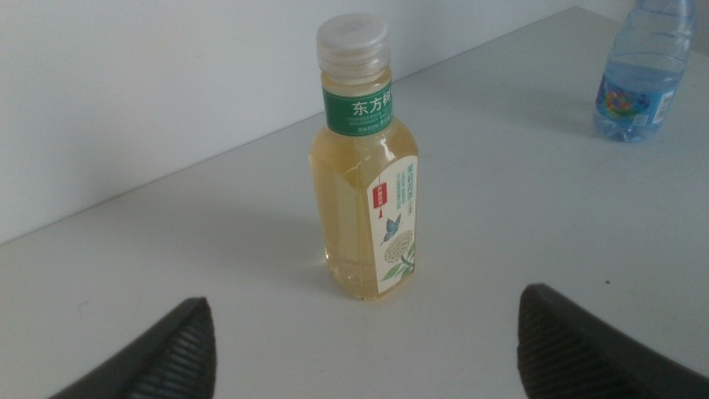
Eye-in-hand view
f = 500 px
the bottle located at x=366, y=150 approach depth from fingertips: 7.1 in
